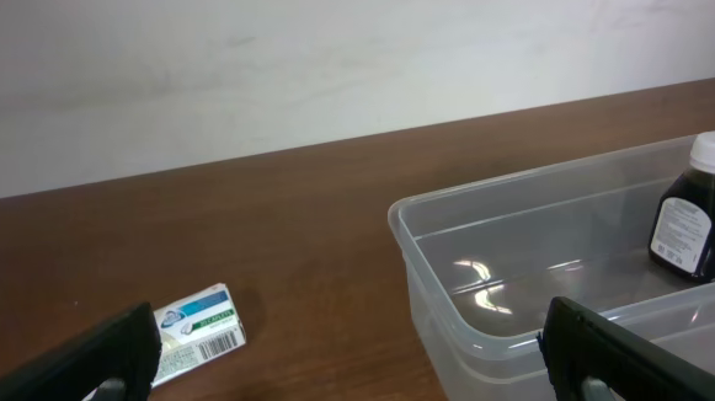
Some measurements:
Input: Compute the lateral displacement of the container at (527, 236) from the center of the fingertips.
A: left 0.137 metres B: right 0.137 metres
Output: B: right 0.137 metres
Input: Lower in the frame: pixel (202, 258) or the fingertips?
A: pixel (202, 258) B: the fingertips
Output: B: the fingertips
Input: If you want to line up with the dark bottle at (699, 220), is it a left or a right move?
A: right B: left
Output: A: right
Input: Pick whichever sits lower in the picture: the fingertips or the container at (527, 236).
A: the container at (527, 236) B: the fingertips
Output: B: the fingertips
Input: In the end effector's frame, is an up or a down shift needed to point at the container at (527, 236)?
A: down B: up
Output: A: down
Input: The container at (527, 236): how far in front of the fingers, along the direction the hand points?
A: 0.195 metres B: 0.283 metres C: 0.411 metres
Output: A: 0.195 metres
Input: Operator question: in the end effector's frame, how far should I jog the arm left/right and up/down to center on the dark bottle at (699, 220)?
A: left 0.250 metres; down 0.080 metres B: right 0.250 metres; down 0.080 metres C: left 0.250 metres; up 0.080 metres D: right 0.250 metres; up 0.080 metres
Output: B: right 0.250 metres; down 0.080 metres
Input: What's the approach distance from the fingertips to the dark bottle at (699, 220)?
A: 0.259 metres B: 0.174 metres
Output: B: 0.174 metres
